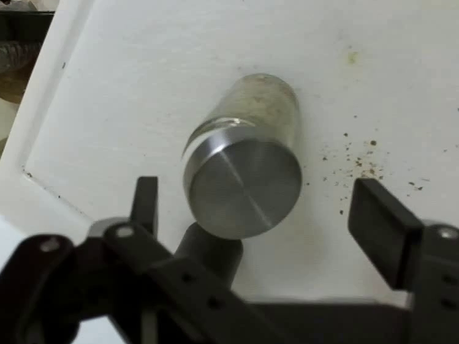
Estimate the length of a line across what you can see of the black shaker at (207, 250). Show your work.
Real size ~ 3.8 cm
Endpoints: (183, 238), (237, 266)
Size in the image = sqrt((237 - 183)**2 + (266 - 238)**2) = 61 px
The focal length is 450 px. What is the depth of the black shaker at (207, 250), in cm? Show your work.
Distance from the camera = focal length * real size / size in the image = 450 * 3.8 / 61 = 28.0 cm
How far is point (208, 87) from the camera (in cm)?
26.0
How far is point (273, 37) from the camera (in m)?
0.237
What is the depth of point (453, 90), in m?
0.219
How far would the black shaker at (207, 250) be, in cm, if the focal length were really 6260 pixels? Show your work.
Distance from the camera = focal length * real size / size in the image = 6260 * 3.8 / 61 = 390.0 cm
